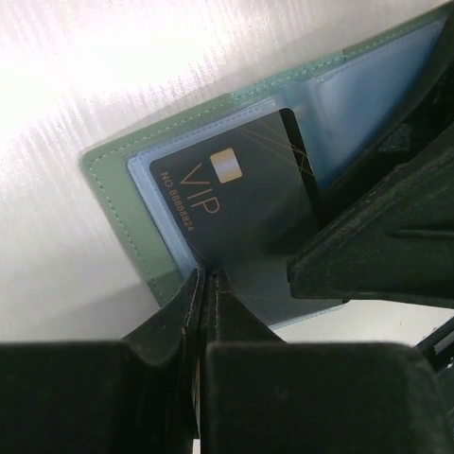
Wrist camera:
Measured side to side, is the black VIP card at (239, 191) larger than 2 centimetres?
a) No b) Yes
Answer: b)
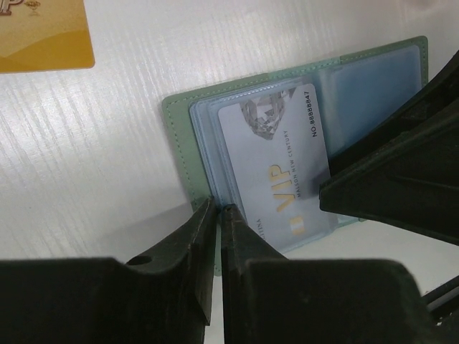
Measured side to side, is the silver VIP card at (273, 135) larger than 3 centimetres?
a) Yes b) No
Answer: a)
